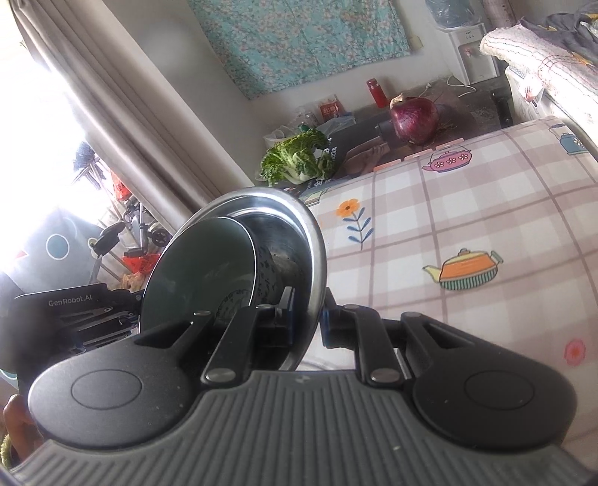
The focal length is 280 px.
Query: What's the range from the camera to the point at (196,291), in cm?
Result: 19.2 cm.
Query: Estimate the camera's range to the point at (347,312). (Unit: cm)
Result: 9.4 cm.
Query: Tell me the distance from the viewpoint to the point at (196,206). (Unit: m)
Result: 1.647 m.
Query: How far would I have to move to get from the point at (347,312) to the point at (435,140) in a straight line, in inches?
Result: 18.9 in.
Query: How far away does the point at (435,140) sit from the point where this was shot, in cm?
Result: 46.6 cm.
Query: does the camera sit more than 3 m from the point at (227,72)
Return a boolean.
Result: False
